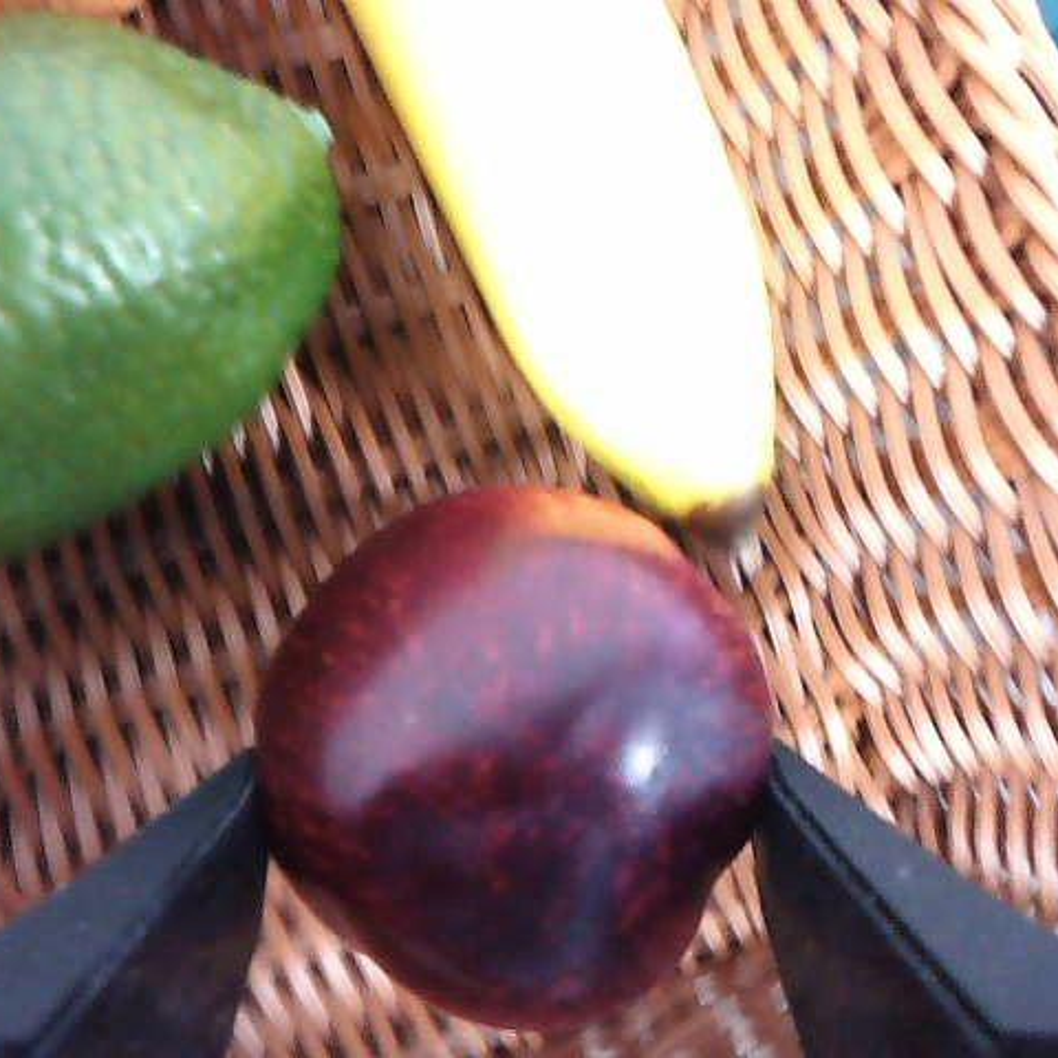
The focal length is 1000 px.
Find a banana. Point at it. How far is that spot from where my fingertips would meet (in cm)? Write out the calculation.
Where the fingertips would meet: at (522, 770), depth ≈ 12.3 cm
Banana: at (554, 115), depth ≈ 12.6 cm
Forward = object depth - fingertip depth = 12.6 - 12.3 = 0.3 cm
Right of the fingertips ≈ 0.4 cm
Down from the fingertips ≈ -8.2 cm
Total distance = √(forward² + right² + down²) = √(0.3² + 0.4² + (-8.2)²) = 8.2 cm
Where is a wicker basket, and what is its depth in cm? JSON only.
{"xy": [970, 578], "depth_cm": 14.1}
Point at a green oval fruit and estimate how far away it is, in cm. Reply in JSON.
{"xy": [69, 230], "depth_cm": 10.9}
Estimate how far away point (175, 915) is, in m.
0.088
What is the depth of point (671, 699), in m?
0.094
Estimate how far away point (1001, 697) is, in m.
0.144
